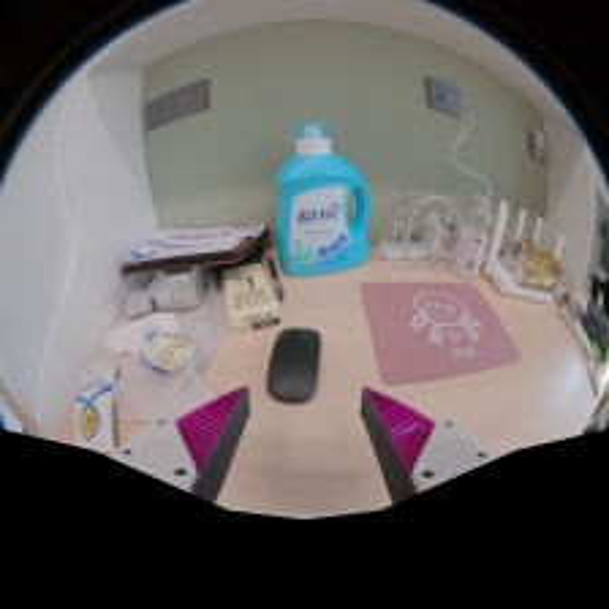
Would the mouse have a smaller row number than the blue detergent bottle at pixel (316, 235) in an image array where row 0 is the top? No.
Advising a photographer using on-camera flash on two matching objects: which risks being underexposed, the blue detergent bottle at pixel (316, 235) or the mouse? The blue detergent bottle.
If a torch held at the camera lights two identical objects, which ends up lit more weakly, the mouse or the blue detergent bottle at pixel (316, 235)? The blue detergent bottle.
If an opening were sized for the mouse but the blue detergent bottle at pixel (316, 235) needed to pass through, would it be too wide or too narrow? Too narrow.
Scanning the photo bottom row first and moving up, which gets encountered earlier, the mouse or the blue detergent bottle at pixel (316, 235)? The mouse.
